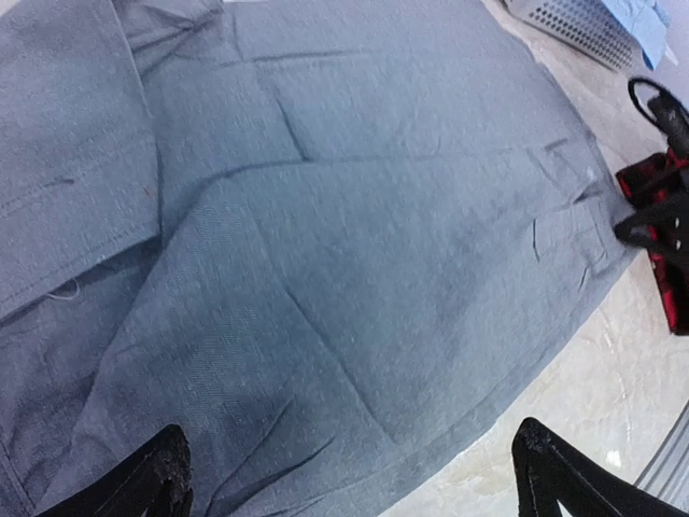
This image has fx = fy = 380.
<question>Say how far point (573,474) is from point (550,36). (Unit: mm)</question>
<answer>around 542 millimeters</answer>
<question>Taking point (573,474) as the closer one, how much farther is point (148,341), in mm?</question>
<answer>around 84 millimeters</answer>
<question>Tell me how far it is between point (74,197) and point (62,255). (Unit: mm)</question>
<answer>around 27 millimeters</answer>
